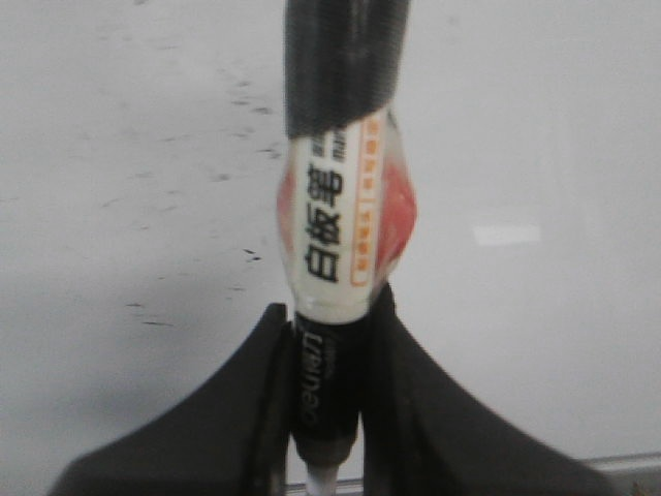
the point at <4, 362> camera range (centimetres) = 25.0
est. distance the point at <4, 362> to the point at <537, 277> (centimetres) = 26.1
the point at <304, 159> depth from viewpoint (centimetres) = 7.8
sensor-to-point at <516, 147> distance (centimetres) = 20.4
closer one (the point at <389, 376>, the point at <445, 151>) = point at <389, 376>
camera-to-point at <537, 277> distance (centimetres) = 24.2
the point at <317, 59> camera distance (centimetres) = 6.9
the point at <304, 159> distance from the point at <516, 147> (centimetres) = 15.0
